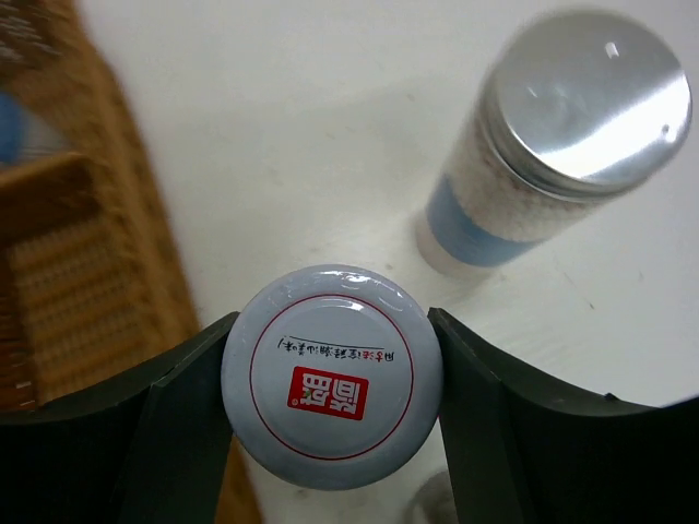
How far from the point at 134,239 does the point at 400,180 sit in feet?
0.522

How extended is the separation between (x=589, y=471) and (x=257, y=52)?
31.5 cm

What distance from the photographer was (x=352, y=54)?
0.975 ft

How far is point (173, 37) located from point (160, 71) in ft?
0.092

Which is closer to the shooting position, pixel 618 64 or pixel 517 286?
pixel 618 64

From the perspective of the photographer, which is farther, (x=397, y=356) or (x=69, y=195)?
(x=69, y=195)

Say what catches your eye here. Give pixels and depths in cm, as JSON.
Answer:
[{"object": "silver-capped shaker", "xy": [546, 153], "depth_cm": 12.1}]

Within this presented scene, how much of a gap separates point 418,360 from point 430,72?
243 millimetres

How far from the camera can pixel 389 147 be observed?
0.925ft

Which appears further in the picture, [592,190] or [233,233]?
[233,233]

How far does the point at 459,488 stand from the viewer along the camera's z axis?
0.107 metres

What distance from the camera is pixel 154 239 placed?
0.714ft

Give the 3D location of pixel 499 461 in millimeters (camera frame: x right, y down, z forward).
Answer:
(26, 35, 76)

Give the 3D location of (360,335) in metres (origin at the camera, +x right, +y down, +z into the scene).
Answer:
(0.003, 0.018, 0.114)

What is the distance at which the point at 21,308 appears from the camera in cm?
24.9

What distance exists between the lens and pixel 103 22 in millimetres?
304

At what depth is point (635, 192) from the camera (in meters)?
0.275

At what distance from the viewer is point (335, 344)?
114 mm
